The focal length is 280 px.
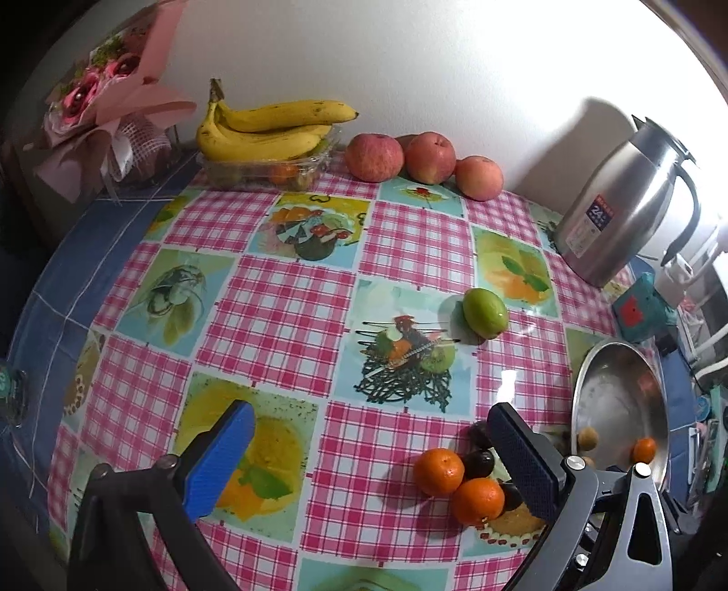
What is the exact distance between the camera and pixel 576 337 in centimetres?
26.8

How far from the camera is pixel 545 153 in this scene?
325 mm

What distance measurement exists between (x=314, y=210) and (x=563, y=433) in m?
0.369

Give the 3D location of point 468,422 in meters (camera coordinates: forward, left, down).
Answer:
(0.213, -0.084, 0.085)

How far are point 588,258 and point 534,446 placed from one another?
0.365 m

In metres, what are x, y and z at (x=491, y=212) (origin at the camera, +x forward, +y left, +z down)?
(0.360, -0.180, -0.159)

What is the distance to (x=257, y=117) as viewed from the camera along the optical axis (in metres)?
0.273

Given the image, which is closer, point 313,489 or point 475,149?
point 313,489

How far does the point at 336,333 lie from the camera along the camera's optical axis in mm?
239

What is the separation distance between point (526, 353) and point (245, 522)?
29.4cm

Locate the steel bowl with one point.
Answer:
[620,400]

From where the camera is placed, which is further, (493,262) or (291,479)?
(493,262)

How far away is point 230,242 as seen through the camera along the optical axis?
27.3cm

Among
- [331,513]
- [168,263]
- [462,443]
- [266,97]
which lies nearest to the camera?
[331,513]

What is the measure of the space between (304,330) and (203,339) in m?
0.095

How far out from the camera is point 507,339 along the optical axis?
10.08 inches

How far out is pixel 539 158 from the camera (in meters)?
0.336

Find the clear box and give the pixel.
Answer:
(269,172)

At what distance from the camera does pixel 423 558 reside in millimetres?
153
